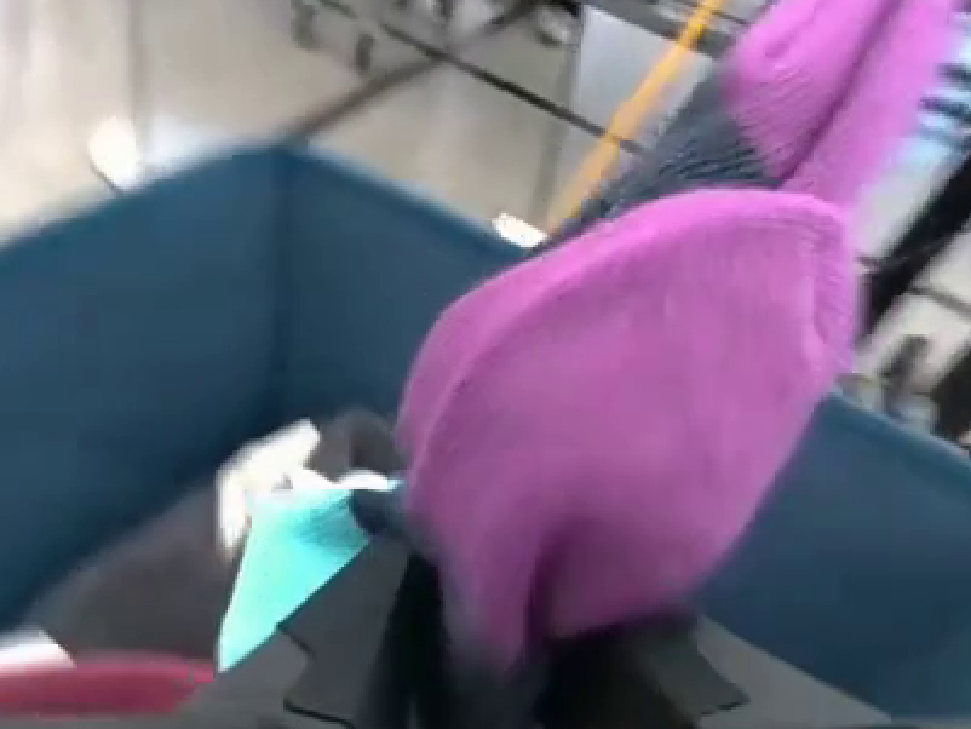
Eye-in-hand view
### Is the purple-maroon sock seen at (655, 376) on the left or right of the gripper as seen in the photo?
right

